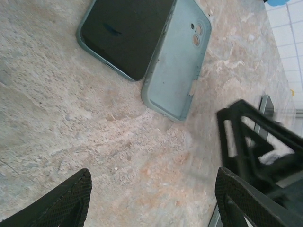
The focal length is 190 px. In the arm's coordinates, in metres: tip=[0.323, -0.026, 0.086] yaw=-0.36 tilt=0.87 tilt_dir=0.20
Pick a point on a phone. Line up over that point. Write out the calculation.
Phone: at (124, 35)
Where the gripper would land: (84, 151)
Error right in the image: about 0.034 m
Error up in the image: about 0.098 m
Image right, in the arm's axes = (cos(yaw), sin(yaw)) = (cos(-0.36), sin(-0.36)) = (0.936, -0.352)
Image up, in the arm's axes = (-sin(yaw), cos(yaw)) = (0.352, 0.936)
Move = error right * image right + error up * image up = 0.034 * (0.936, -0.352) + 0.098 * (0.352, 0.936) = (0.066, 0.080) m
Goal = tip + move = (0.323, -0.026) + (0.066, 0.080) = (0.389, 0.054) m
Length of the move = sqrt(0.066^2 + 0.080^2) = 0.104 m
Already lined up (within 0.02 m)? 0.104 >= 0.02, so no
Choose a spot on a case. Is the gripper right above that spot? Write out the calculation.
Case: at (177, 66)
Where the gripper would land: (84, 151)
Error right in the image: about 0.118 m
Error up in the image: about 0.083 m
Image right, in the arm's axes = (cos(yaw), sin(yaw)) = (cos(-0.36), sin(-0.36)) = (0.936, -0.352)
Image up, in the arm's axes = (-sin(yaw), cos(yaw)) = (0.352, 0.936)
Move = error right * image right + error up * image up = 0.118 * (0.936, -0.352) + 0.083 * (0.352, 0.936) = (0.140, 0.036) m
Goal = tip + move = (0.323, -0.026) + (0.140, 0.036) = (0.463, 0.010) m
Length of the move = sqrt(0.140^2 + 0.036^2) = 0.145 m
Lined up (within 0.02 m)? 0.145 >= 0.02, so no
